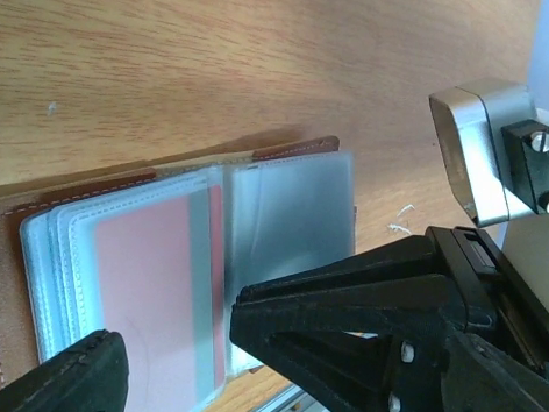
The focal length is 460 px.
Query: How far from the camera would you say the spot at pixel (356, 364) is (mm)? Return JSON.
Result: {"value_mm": 174}
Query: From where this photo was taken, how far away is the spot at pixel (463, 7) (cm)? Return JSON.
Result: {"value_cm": 35.0}
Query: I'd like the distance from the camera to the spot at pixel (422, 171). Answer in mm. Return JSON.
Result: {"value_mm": 349}
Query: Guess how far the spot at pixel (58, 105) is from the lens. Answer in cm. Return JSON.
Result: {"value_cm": 12.1}
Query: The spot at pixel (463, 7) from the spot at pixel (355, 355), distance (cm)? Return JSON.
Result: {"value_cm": 29.9}
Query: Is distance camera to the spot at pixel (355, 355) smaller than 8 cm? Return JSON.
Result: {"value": false}
